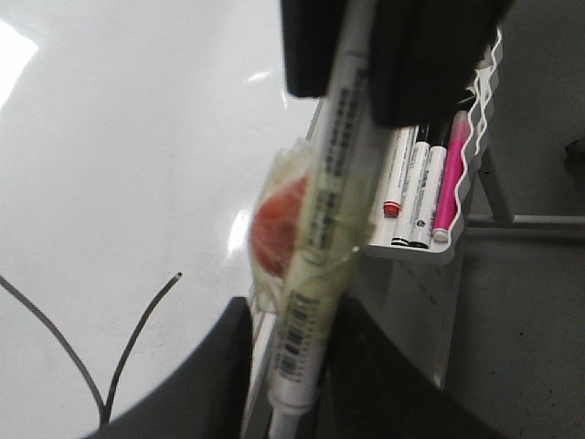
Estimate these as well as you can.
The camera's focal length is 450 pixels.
Point [432, 118] lies at roughly 3.6 inches from the camera.
From the lens, point [35, 115] is about 9.3 inches away.
The range from the camera to point [247, 108] is 10.7 inches.
Point [239, 317] appears at a camera distance of 3.7 inches.
Seen from the camera, point [39, 166] lies at a depth of 8.9 inches.
The distance separating point [247, 108] and point [39, 166] is roughly 4.5 inches.
Going straight from point [239, 317] to point [301, 337] covers 0.6 inches.
Point [301, 337] sits 4.0 inches from the camera.
